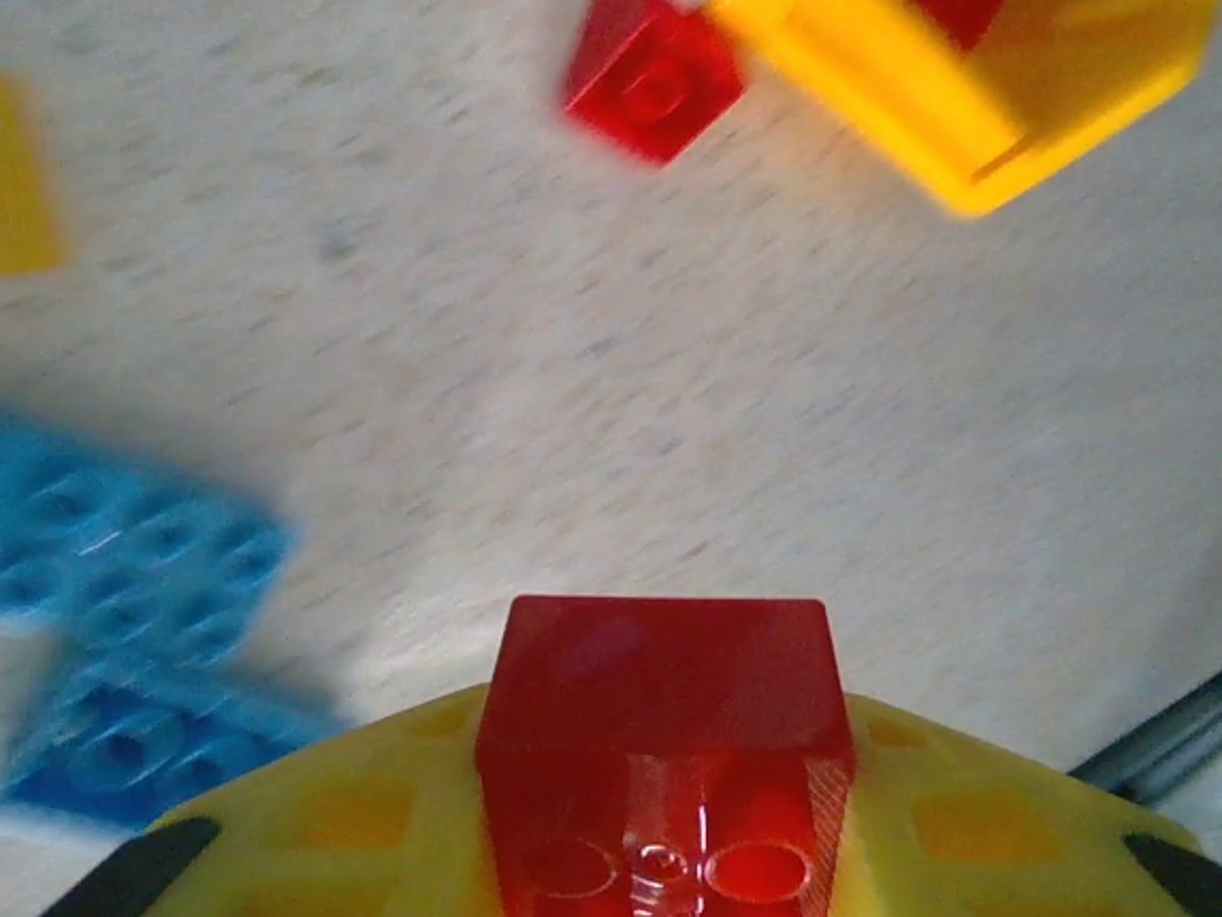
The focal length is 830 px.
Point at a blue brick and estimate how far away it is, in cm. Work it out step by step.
Pixel: (97, 542)
Edge pixels: (76, 640), (136, 462)
Span in pixels = sqrt((136 - 76)**2 + (640 - 462)**2) = 188 px
Actual span ~ 3.3 cm
Depth = focal length * actual span / span in pixels = 830 * 3.3 / 188 = 14.6 cm
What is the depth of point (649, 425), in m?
0.236
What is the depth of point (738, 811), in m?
0.071
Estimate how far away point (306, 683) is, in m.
0.195
